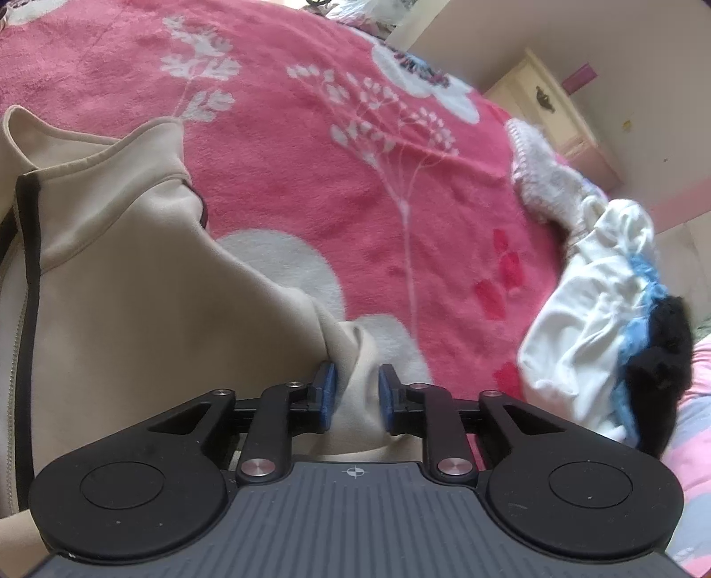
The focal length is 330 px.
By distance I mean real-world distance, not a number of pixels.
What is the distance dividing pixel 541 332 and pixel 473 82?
4.314 feet

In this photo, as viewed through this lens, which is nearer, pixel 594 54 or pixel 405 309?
pixel 405 309

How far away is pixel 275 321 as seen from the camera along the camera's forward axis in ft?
0.46

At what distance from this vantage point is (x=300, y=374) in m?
0.15

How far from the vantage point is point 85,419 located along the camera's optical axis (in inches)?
4.26

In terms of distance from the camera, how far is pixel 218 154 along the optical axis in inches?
7.70

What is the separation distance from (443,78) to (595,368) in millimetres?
441

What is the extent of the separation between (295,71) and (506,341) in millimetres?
319

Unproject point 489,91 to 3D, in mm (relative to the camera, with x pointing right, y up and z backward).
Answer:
(551, 842, -1128)

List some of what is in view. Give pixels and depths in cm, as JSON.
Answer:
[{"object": "beige jacket", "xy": [133, 276], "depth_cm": 12.5}]

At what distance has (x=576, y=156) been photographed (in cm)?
82.8

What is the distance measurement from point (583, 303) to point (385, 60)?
37.9 centimetres

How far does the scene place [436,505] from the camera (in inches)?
2.02

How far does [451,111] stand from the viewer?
37.4 cm

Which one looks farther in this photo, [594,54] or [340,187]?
[594,54]

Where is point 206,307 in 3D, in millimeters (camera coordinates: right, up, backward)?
(-64, -6, -131)

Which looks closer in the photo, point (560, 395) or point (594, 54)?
point (560, 395)

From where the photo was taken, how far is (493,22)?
2.943 feet
